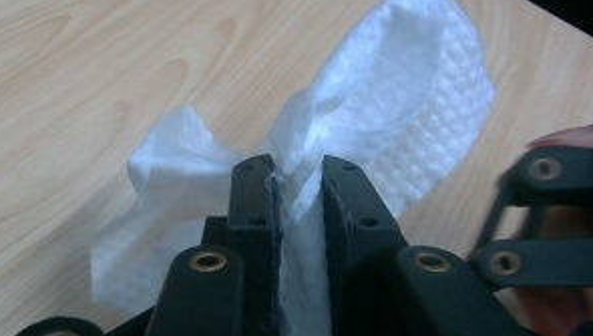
So how far is the crumpled white wipe at (405, 89) from the point at (246, 210), in inches? -> The crumpled white wipe at (405, 89) and the point at (246, 210) are 2.2 inches apart.
Checking: how far is the point at (244, 250) from my camera right now, in inches? -> Measured from the camera, the point at (244, 250) is 3.0 inches away.
What is the distance between the camera and the crumpled white wipe at (405, 89), in inches? -> Along the camera's viewing axis, the crumpled white wipe at (405, 89) is 4.5 inches out.
Of the point at (308, 81) and the point at (83, 212), which one is farther from the camera? -> Seen from the camera, of the point at (83, 212) and the point at (308, 81) the further one is the point at (308, 81).
